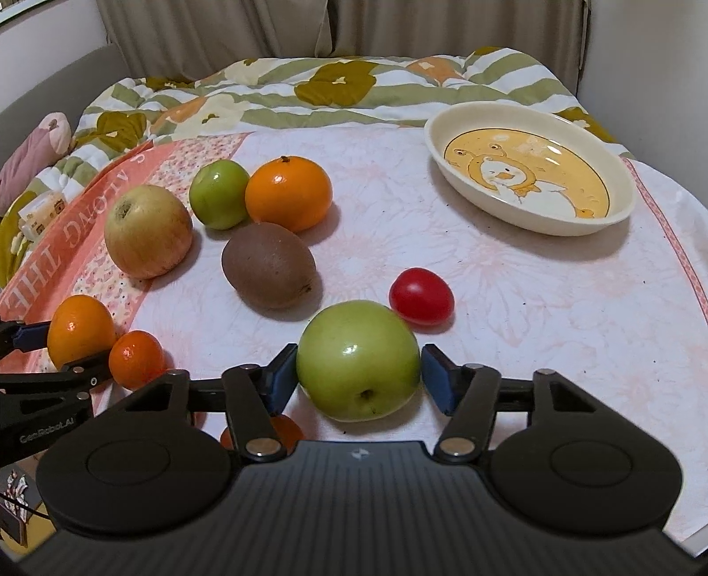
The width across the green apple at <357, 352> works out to 0.047 m.
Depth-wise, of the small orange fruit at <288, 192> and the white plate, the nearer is the small orange fruit.
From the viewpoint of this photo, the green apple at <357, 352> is 0.113 m away.
